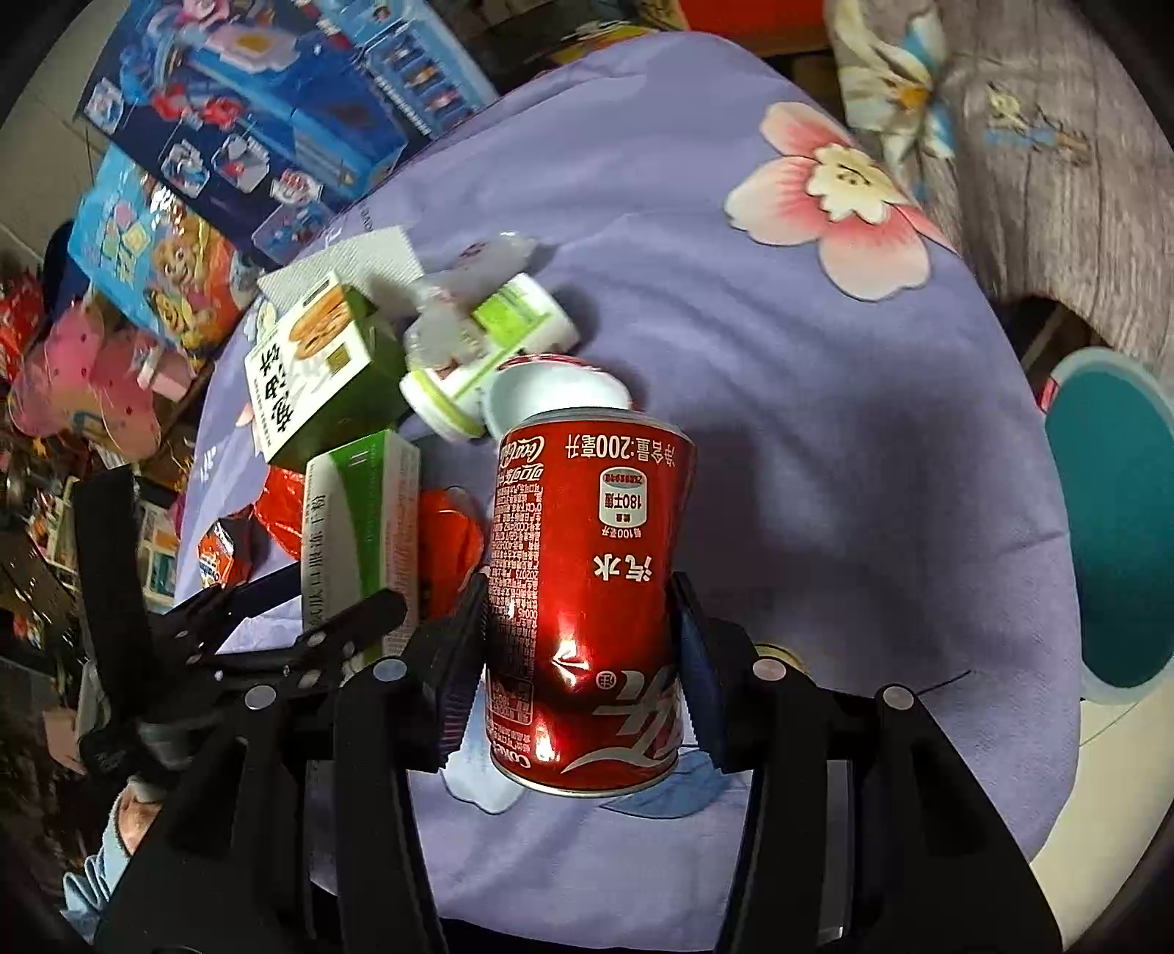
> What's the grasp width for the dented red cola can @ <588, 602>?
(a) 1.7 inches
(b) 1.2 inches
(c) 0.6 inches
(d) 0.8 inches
a
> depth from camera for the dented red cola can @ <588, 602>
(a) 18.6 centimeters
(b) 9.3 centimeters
b
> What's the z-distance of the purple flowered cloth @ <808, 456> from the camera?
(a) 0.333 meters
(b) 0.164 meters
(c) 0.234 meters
b
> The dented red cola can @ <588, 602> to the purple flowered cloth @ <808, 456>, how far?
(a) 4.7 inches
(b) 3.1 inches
a
